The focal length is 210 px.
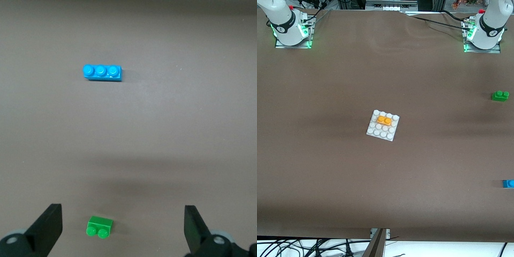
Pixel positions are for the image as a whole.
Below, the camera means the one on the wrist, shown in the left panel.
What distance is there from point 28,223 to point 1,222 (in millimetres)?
82

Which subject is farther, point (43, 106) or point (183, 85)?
point (43, 106)

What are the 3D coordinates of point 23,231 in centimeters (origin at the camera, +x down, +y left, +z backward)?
(30.1, 30.7, -61.0)

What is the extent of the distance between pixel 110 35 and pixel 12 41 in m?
0.274

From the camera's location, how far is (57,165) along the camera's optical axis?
1.943 feet

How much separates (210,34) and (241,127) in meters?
0.261

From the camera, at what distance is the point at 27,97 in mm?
589

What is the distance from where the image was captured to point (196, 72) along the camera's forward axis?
0.547 meters

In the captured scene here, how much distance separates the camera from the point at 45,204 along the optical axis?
1.974 ft

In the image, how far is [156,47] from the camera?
553 millimetres

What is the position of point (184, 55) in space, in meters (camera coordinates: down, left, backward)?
(-0.195, -0.151, -0.547)

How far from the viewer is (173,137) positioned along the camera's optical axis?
1.840 feet

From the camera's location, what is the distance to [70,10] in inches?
22.28

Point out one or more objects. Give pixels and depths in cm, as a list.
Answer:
- blue brick [102,72]: 51.7 cm

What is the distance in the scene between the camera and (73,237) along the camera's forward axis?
23.61 inches

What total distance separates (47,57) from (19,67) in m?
0.086
